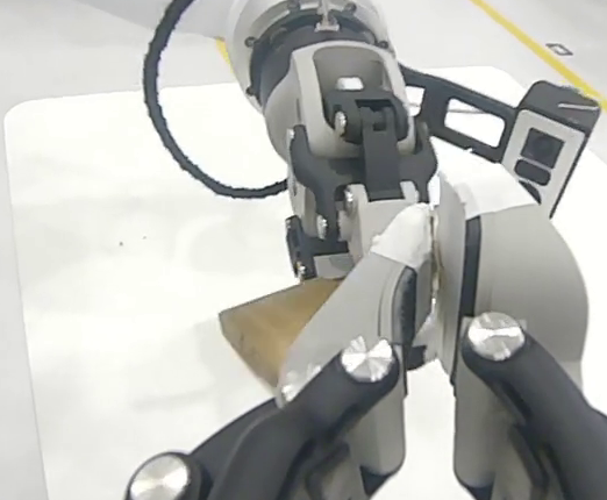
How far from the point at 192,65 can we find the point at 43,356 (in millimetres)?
1664

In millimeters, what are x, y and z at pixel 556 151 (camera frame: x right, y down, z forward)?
(116, -45, 235)

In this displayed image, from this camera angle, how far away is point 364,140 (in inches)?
7.62

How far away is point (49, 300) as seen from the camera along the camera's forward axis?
1.342ft

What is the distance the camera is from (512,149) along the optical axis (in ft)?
0.81

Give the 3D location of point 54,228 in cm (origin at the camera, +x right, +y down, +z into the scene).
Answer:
(-18.7, -1.7, 45.3)

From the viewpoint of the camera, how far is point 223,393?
375mm

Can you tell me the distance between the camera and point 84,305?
1.343ft

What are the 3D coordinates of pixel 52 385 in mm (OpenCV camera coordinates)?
(-151, 82, 369)

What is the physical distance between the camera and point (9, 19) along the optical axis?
2.02 meters

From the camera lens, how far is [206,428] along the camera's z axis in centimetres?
35.8

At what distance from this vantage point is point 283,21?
255 mm

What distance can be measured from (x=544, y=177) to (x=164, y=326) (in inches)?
10.85

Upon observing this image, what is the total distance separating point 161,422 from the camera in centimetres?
35.9

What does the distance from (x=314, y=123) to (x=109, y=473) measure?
0.24 metres
